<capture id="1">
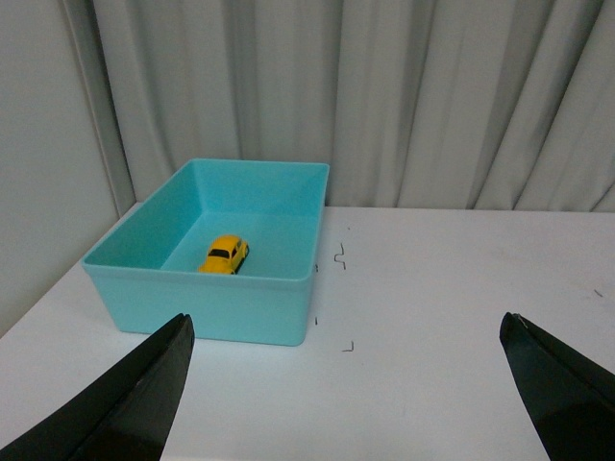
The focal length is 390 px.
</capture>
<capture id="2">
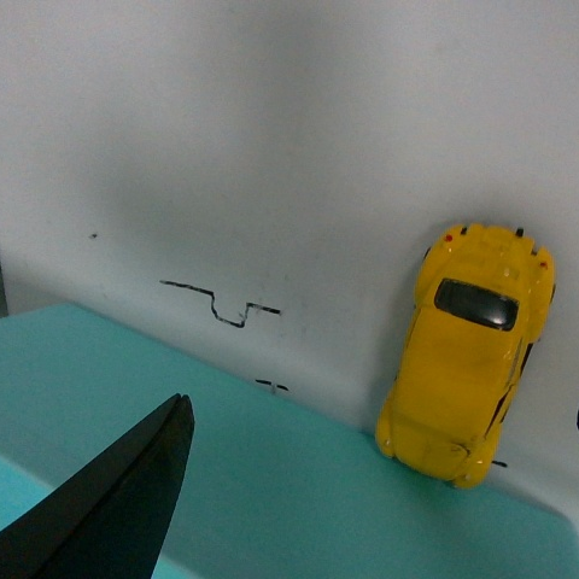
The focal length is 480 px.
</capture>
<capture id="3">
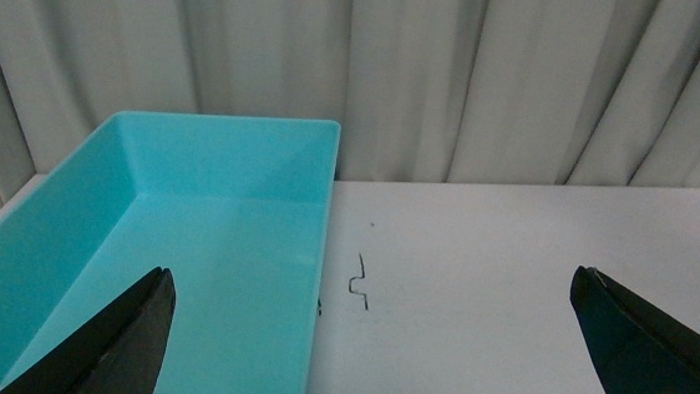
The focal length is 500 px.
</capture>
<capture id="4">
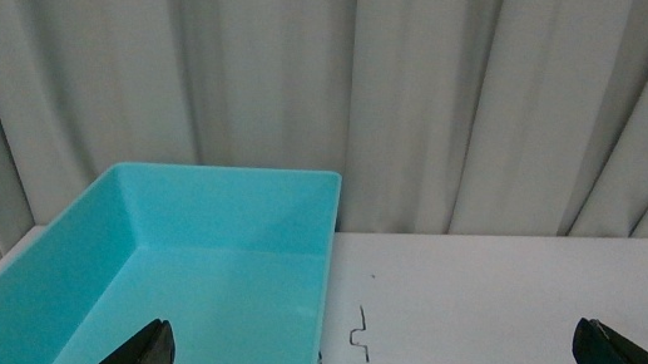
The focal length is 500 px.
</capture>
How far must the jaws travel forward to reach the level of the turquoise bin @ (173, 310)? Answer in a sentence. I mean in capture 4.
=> The turquoise bin @ (173, 310) lies ahead of the gripper tips, along the gripper axis, by 28.9 cm.
